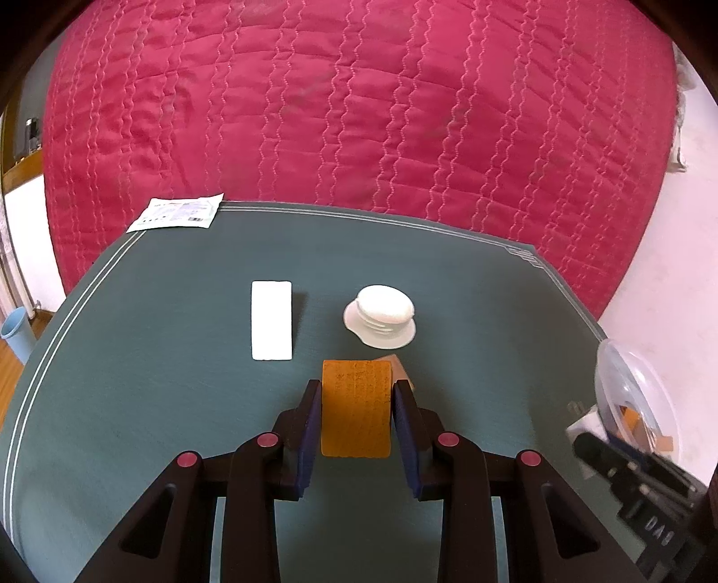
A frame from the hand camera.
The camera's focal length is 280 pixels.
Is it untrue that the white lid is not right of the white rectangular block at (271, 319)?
Yes.
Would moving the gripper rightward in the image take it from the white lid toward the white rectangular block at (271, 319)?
No.
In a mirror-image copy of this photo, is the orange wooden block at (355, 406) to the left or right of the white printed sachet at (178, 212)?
Left.
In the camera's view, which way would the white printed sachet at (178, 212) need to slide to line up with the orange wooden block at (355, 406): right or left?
Right.
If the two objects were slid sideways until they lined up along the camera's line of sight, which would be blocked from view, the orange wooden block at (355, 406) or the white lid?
The white lid.
